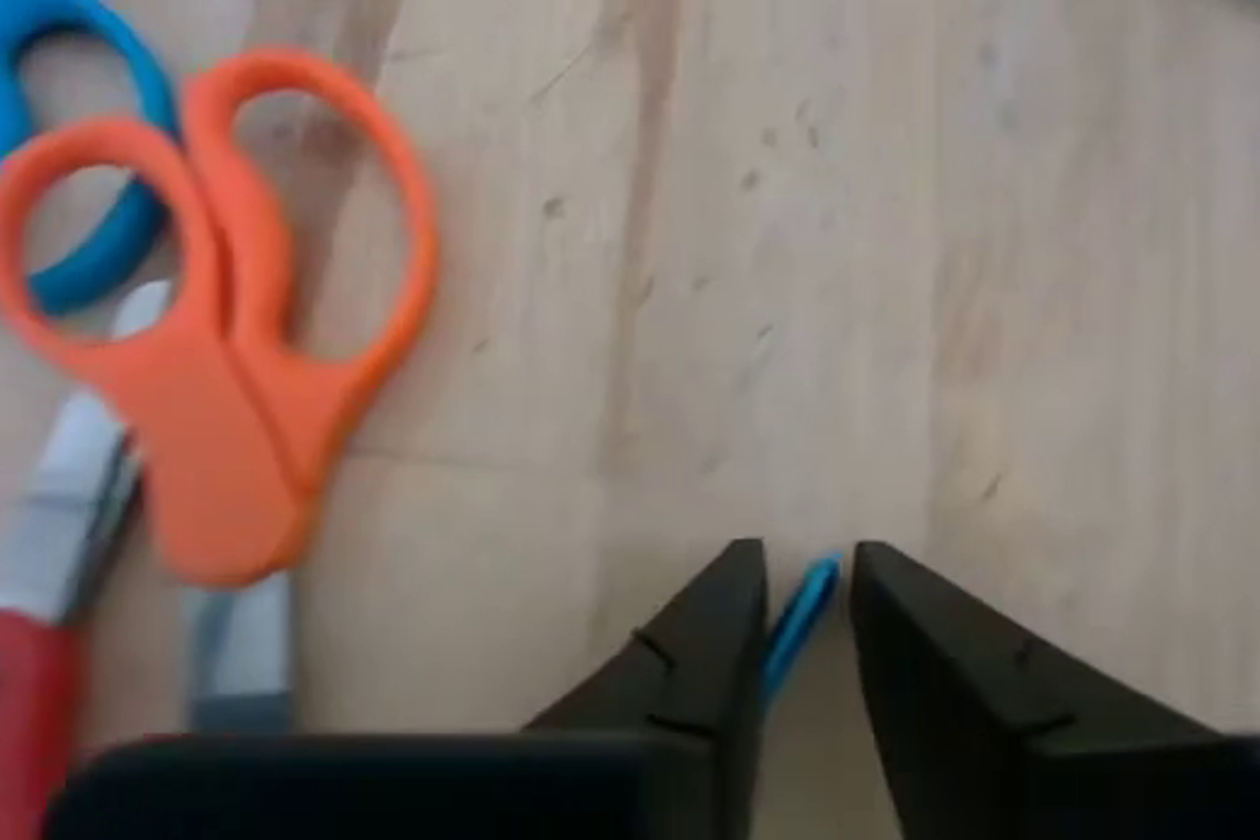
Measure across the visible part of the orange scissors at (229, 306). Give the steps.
Actual size ≈ 5.0 cm
Opposite edges: (100, 394), (424, 174)
Size in the image = √((424 - 100)² + (394 - 174)²) = 392 px
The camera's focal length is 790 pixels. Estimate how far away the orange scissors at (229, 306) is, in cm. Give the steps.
Distance from the camera = focal length × actual size / size in the image = 790 × 5.0 / 392 = 10.1 cm
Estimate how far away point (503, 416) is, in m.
0.106
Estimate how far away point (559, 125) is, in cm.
12.4
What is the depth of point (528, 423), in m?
0.106
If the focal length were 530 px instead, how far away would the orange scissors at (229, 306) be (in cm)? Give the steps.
Distance from the camera = focal length × actual size / size in the image = 530 × 5.0 / 392 = 6.8 cm
